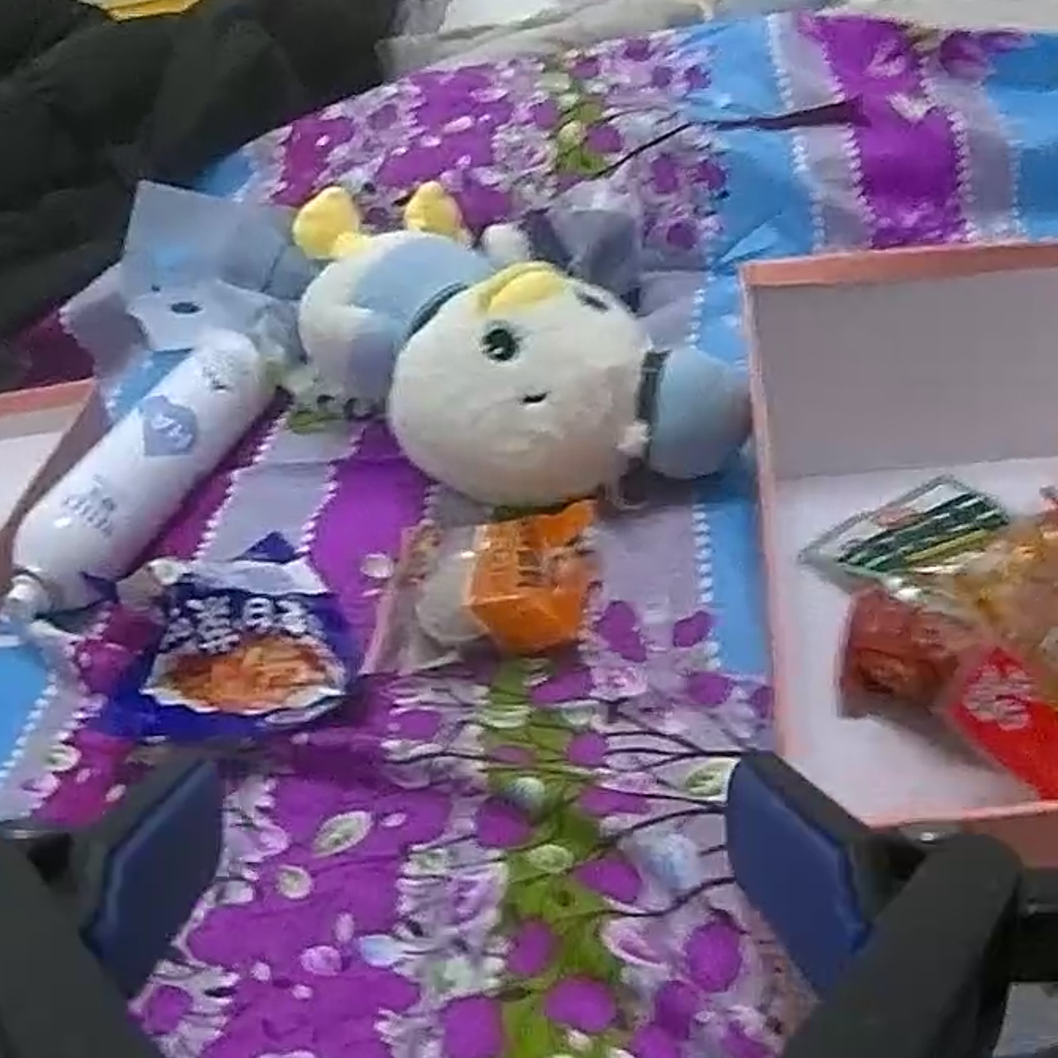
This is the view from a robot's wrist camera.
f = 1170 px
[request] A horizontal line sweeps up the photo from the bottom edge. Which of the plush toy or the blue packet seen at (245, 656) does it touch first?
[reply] the blue packet
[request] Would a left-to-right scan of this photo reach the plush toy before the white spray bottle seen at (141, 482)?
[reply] no
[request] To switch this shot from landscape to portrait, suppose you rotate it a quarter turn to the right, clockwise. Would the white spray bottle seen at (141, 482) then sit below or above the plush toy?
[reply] above
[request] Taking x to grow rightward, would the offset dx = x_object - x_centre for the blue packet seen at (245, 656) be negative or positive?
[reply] negative
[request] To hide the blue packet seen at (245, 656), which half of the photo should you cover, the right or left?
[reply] left
